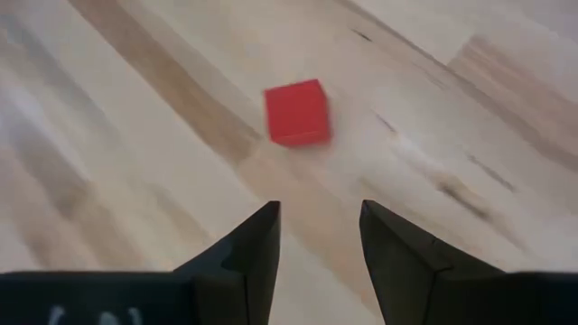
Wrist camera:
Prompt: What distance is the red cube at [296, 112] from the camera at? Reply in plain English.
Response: From the lens, the red cube at [296, 112] is about 156 mm away.

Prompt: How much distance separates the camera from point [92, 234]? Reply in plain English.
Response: From where the picture was taken, point [92, 234] is about 230 mm away.

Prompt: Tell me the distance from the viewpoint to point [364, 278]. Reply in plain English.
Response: The distance between the lens and point [364, 278] is 164 mm.

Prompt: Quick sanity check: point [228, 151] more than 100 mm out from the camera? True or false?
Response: True

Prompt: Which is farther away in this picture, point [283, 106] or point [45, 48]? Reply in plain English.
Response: Of the two, point [283, 106] and point [45, 48], the farther is point [45, 48].

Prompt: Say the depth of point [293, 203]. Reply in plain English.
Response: The image puts point [293, 203] at a depth of 181 mm.

